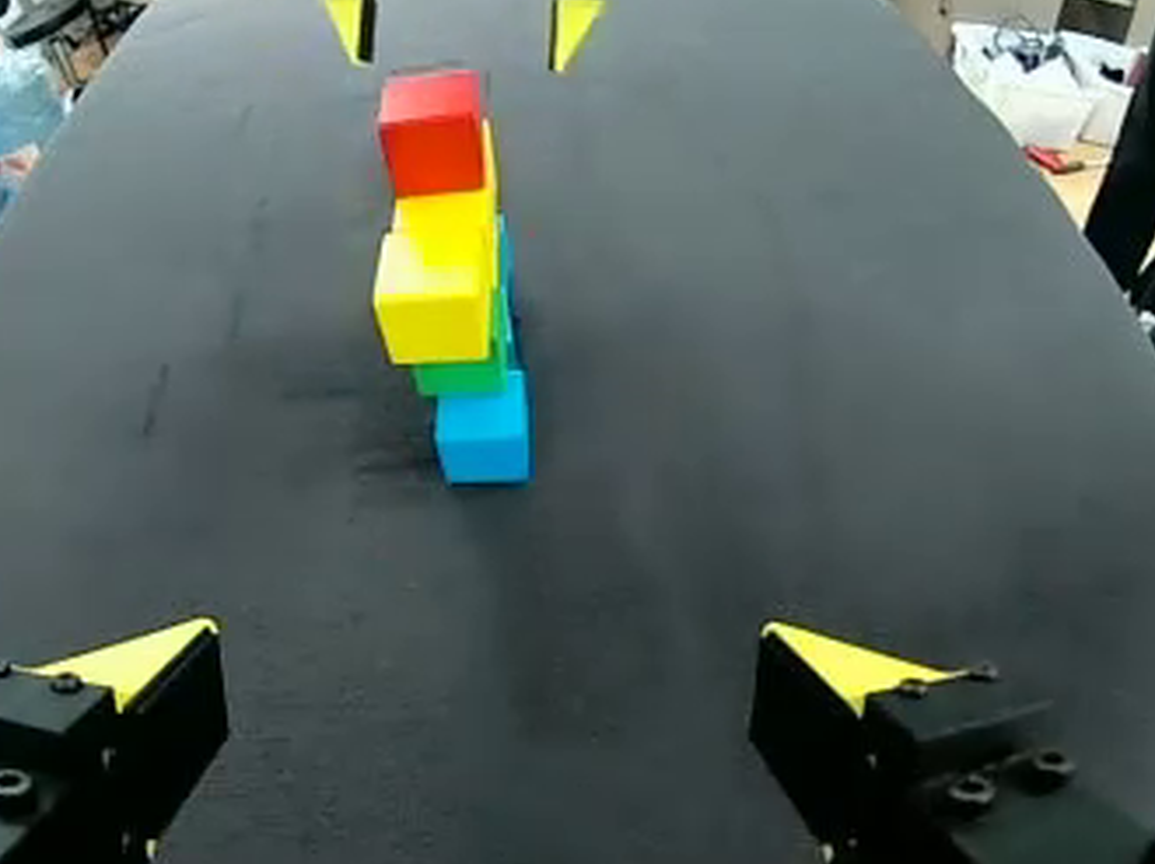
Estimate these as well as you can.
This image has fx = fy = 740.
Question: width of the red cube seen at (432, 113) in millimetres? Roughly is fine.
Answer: 30 millimetres

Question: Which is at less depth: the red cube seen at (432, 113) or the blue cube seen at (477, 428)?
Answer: the red cube

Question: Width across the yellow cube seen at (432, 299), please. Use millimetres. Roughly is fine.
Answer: 34 millimetres

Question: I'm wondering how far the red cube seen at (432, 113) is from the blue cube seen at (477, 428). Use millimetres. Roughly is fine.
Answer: 104 millimetres

